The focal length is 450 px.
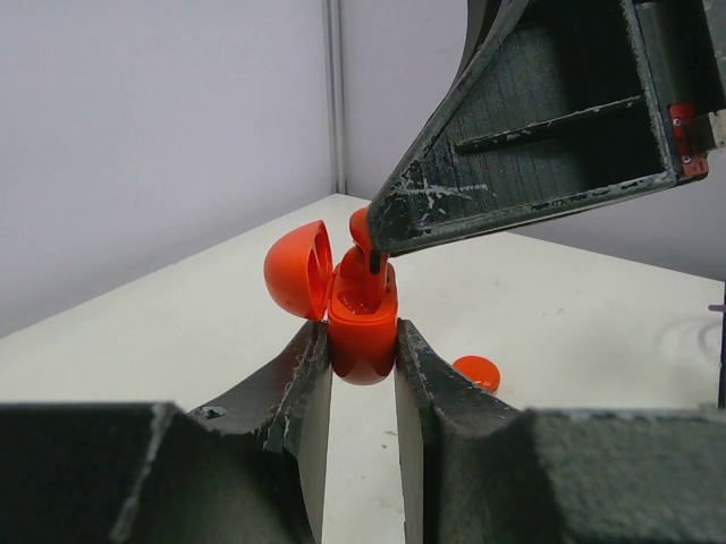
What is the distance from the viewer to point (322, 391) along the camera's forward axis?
112mm

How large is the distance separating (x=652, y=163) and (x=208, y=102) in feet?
2.32

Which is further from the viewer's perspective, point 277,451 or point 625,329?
point 625,329

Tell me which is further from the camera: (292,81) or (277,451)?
(292,81)

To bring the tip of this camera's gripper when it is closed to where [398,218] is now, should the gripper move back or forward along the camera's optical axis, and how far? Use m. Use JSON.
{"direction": "back", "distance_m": 0.029}

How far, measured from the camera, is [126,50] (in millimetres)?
582

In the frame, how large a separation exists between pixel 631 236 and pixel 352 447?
0.58 metres

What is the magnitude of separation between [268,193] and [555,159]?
0.78 meters

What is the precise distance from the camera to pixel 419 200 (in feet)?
0.40

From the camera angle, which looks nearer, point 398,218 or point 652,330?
point 398,218

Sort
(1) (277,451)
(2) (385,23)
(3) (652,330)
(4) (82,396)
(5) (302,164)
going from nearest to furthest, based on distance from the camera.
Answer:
1. (1) (277,451)
2. (4) (82,396)
3. (3) (652,330)
4. (2) (385,23)
5. (5) (302,164)

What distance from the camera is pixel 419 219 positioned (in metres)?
0.12

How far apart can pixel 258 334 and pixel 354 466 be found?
220 mm

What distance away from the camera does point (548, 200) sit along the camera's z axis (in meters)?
0.12

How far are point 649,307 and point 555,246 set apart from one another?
7.55 inches

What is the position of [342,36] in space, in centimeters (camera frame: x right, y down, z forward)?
(-4.2, -46.9, 86.5)

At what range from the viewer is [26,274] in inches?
22.04

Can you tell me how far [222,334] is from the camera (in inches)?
20.95

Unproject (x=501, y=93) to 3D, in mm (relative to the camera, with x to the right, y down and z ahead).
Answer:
(39, -51, 123)

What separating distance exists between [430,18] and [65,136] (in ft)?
1.94

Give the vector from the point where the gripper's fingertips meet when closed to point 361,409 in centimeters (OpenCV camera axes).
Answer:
(-0.2, 10.9, 27.4)

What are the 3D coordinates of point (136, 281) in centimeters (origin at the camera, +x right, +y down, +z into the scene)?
(-33.4, 0.8, 65.0)

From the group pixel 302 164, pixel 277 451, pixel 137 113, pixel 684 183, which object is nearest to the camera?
pixel 277 451

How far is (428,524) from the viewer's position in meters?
0.07

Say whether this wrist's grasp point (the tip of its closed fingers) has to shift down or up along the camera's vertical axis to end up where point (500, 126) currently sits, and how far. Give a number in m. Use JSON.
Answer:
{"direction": "up", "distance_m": 0.060}

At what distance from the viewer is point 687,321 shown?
536mm

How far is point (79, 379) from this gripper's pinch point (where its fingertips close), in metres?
0.45
